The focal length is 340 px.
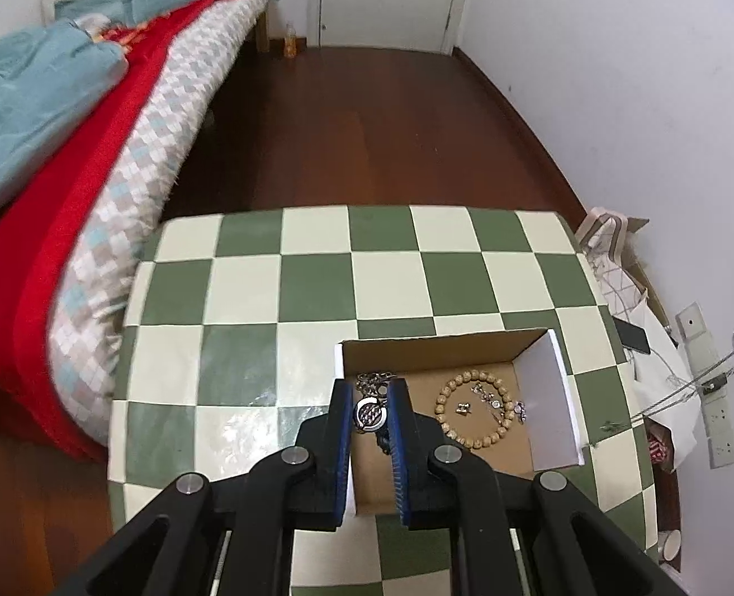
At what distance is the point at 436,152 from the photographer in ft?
3.826

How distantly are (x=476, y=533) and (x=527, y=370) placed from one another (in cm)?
26.1

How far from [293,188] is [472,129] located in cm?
82.7

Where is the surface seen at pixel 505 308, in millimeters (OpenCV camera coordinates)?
(146, 11, 340)

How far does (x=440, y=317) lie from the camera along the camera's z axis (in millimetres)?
328

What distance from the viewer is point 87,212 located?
0.320m

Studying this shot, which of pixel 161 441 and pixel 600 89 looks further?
pixel 600 89

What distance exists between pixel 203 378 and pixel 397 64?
193.4 centimetres

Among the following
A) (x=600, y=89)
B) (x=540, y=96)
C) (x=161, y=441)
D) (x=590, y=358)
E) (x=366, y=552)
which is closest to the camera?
(x=366, y=552)

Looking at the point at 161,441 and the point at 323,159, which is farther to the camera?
the point at 323,159

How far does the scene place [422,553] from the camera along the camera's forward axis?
21.8 centimetres

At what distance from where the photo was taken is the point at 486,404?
28.6 cm

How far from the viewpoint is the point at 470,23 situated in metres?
1.476

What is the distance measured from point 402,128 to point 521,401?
1203 millimetres

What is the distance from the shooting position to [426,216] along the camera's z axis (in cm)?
39.3

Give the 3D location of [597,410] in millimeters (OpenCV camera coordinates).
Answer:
(244, 119, 289)

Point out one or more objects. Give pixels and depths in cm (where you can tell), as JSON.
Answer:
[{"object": "green-and-cream checked table", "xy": [308, 276], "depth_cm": 33.6}, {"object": "open cardboard box", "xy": [482, 361], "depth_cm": 29.7}, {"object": "wooden bead bracelet", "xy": [445, 393]}, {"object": "round silver pendant", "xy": [369, 413], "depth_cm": 12.7}, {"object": "bed", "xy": [85, 198], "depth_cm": 32.2}]

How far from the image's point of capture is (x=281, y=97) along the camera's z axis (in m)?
1.290
